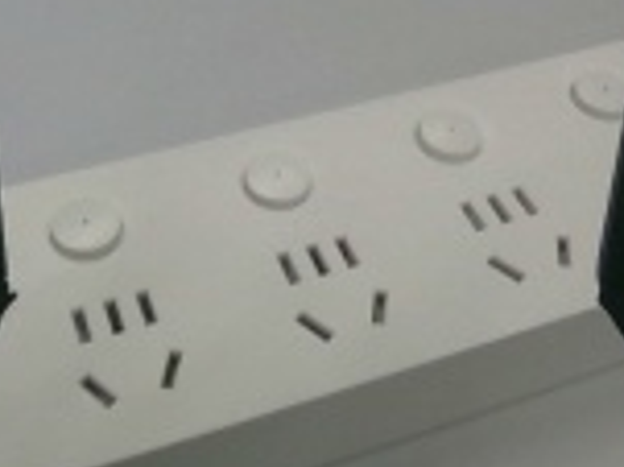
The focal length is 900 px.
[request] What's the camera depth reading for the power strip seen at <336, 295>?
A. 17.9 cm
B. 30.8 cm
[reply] A
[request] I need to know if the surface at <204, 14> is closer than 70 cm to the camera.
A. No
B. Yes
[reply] B
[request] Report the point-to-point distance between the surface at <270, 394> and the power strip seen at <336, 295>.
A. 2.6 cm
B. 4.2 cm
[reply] A
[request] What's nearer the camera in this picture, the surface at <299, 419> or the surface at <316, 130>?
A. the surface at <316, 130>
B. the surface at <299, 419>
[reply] B
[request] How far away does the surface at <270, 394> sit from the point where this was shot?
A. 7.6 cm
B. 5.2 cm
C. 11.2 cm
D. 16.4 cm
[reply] D
